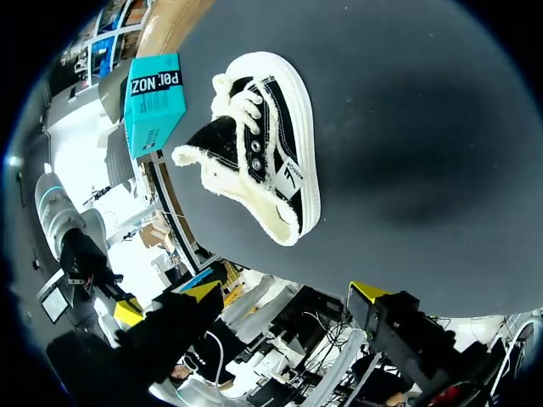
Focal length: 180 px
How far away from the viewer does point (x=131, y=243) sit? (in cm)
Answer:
219.0 centimeters.
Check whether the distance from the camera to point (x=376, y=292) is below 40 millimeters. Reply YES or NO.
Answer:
NO.
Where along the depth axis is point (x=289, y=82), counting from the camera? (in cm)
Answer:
15.6 centimeters.
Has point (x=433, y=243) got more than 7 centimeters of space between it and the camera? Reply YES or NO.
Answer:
YES.
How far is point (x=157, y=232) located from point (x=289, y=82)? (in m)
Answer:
1.691 meters.
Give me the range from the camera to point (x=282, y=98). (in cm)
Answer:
16.0 centimeters.
